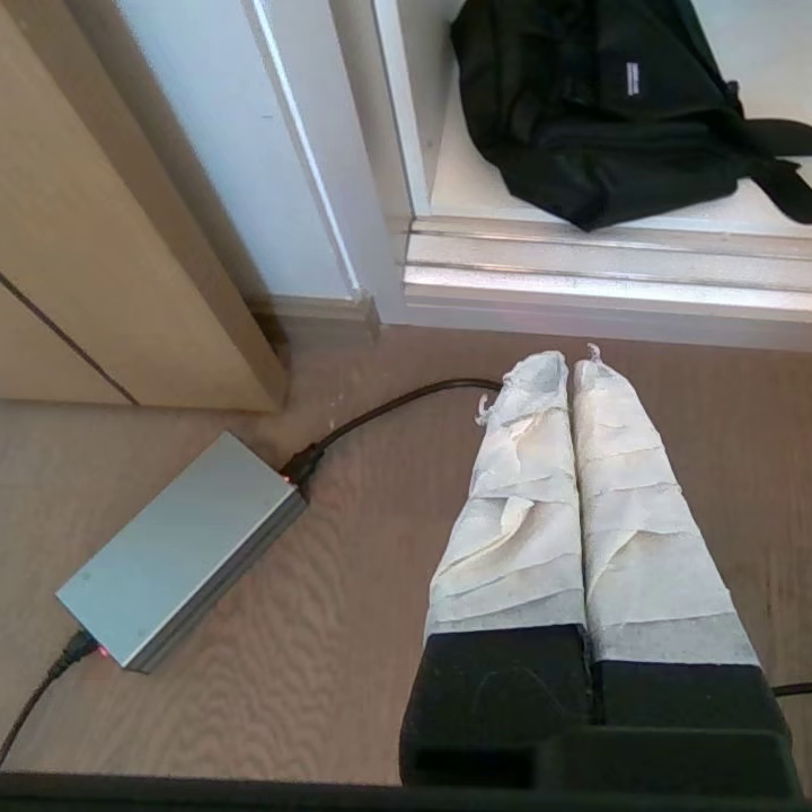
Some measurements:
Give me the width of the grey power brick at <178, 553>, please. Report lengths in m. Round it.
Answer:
It's about 0.11 m across.
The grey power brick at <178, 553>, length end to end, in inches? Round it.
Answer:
I'd guess 9 in.
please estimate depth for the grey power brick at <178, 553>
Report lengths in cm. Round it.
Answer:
Looks like 68 cm.
